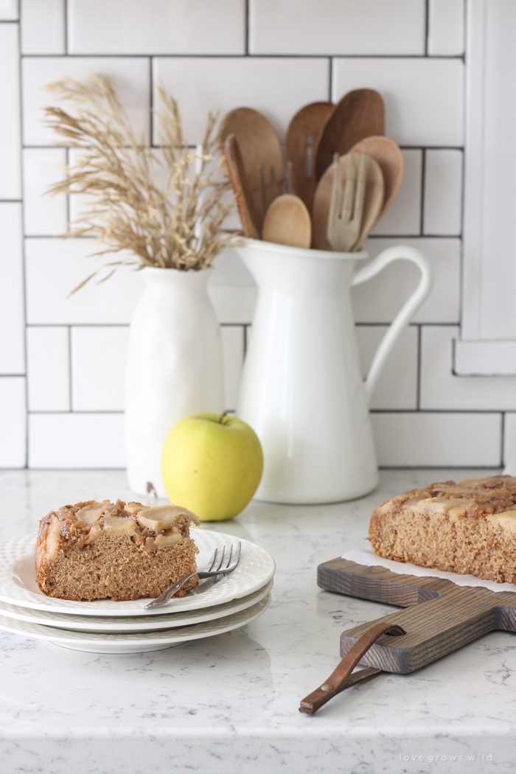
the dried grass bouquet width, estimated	173mm.
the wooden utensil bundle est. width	157mm.
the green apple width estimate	85mm.
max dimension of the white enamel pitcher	223mm.
